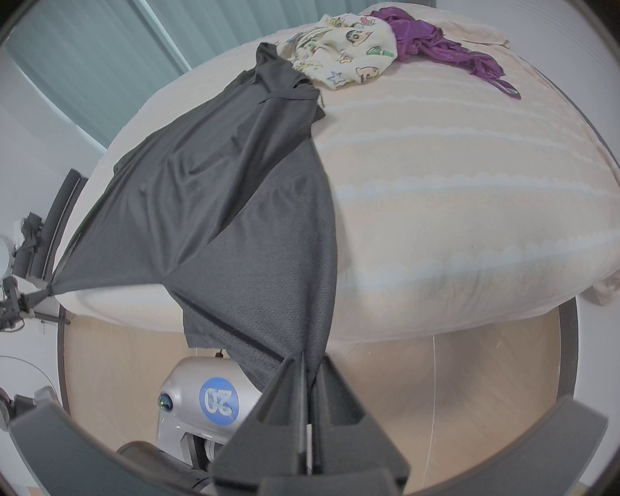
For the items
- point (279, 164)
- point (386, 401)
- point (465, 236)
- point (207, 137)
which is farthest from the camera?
point (386, 401)

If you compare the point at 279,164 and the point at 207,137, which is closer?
the point at 279,164

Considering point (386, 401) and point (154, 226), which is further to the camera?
point (386, 401)

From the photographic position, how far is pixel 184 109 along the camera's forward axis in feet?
1.245

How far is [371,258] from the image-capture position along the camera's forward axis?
0.140m

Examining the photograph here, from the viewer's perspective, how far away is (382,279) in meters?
0.136

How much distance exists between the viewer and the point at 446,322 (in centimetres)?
14.1

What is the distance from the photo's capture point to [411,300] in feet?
0.435

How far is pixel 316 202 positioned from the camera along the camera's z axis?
14.7 cm

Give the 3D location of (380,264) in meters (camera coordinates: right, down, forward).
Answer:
(0.054, 0.012, 0.138)

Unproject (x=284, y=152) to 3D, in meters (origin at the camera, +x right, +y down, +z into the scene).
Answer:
(-0.026, -0.101, 0.183)

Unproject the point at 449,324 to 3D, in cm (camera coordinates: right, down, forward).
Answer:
(13.3, 7.1, 14.4)

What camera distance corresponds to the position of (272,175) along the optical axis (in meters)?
0.174

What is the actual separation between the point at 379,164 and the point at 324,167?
0.054 m

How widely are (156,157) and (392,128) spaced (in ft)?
1.414

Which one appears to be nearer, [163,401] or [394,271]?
[394,271]

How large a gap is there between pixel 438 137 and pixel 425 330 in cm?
20.5

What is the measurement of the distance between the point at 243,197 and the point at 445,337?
615 millimetres

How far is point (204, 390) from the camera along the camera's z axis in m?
0.281

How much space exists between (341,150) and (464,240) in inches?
5.77

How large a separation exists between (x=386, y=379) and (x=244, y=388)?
391 millimetres

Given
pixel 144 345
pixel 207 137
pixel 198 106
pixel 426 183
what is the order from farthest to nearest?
pixel 144 345
pixel 198 106
pixel 207 137
pixel 426 183

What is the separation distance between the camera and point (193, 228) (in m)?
0.174
